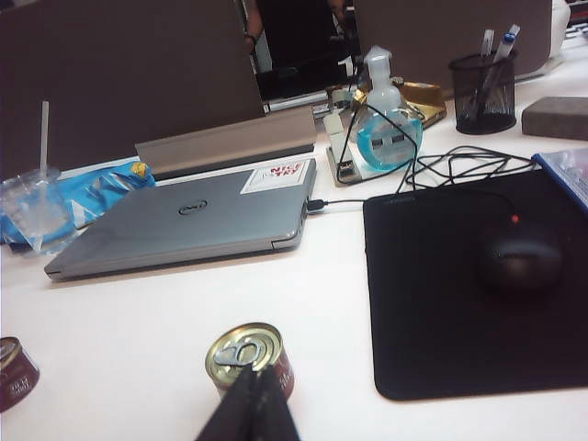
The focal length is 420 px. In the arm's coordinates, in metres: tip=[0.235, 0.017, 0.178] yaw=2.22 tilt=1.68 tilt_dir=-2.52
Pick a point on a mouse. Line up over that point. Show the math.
Mouse: at (520, 255)
Spot straight below the gripper: below the picture
Error right in the picture ≈ 0.144 m
Error up in the picture ≈ 0.198 m
Picture right, in the arm's axes = (cos(yaw), sin(yaw)) = (cos(2.22), sin(2.22)) = (-0.605, 0.797)
Picture up, in the arm's axes = (-sin(yaw), cos(yaw)) = (-0.797, -0.605)
Move = error right · picture right + error up · picture up = 0.144 · (-0.605, 0.797) + 0.198 · (-0.797, -0.605) = (-0.245, -0.005) m
New position = tip + move = (0.235, 0.017) + (-0.245, -0.005) = (-0.010, 0.012) m
Length of the move = √((-0.245)² + (-0.005)²) = 0.245 m
Lined up already (within 0.02 m)? 0.245 ≥ 0.02, so no
